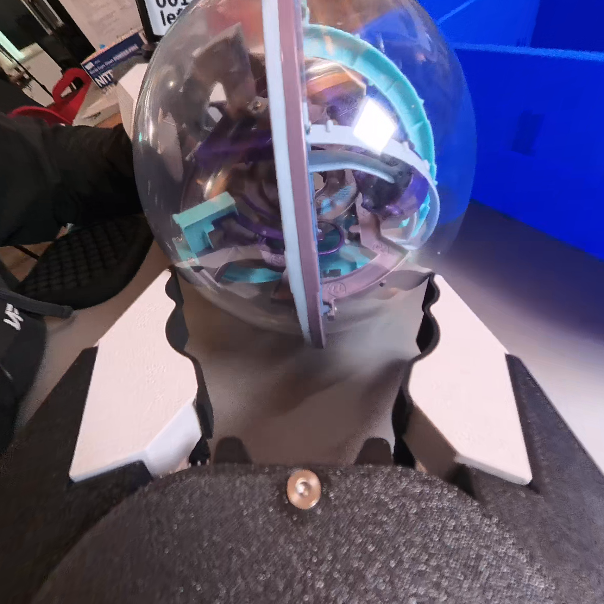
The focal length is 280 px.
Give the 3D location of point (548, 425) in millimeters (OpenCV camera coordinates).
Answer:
(55, 28, 64)

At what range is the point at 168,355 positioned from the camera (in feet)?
0.268

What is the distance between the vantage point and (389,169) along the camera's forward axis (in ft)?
0.284

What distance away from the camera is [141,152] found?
0.103 m

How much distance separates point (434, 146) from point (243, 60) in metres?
0.067

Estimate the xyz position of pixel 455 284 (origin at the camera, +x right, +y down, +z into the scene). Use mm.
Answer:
(100, -12, 182)

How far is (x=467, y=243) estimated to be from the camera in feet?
0.636

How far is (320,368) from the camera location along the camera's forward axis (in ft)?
0.602

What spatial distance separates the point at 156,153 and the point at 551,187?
19.8 centimetres

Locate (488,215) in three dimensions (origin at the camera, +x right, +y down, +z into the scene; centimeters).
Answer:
(13.5, -6.2, 20.0)

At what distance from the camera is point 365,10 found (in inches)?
3.30

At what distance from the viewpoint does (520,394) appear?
7.1 cm

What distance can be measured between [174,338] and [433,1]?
0.993 feet

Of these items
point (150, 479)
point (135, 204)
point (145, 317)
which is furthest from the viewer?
point (135, 204)

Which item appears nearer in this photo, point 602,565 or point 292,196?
point 602,565

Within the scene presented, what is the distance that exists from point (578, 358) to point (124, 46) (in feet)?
3.662

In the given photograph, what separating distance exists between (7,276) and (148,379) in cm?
39.4

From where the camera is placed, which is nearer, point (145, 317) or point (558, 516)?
point (558, 516)

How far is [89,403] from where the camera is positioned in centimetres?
6.9

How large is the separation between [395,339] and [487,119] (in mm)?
136

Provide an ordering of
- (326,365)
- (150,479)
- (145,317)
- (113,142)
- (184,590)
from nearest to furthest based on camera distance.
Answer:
(184,590) < (150,479) < (145,317) < (326,365) < (113,142)

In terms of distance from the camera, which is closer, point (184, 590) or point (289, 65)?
point (184, 590)

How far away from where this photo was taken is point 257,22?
8.3 centimetres
